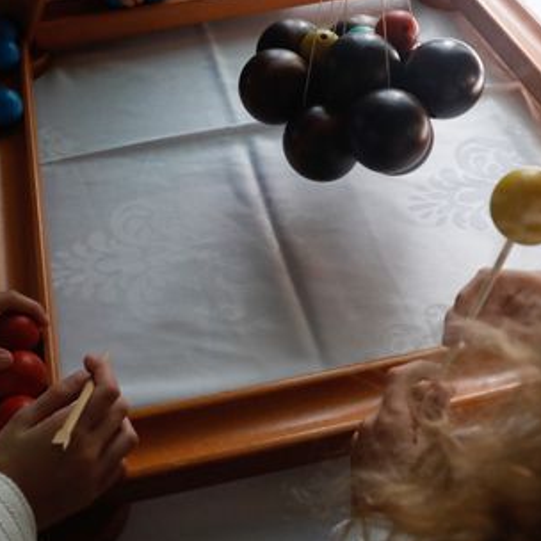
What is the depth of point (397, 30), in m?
0.782
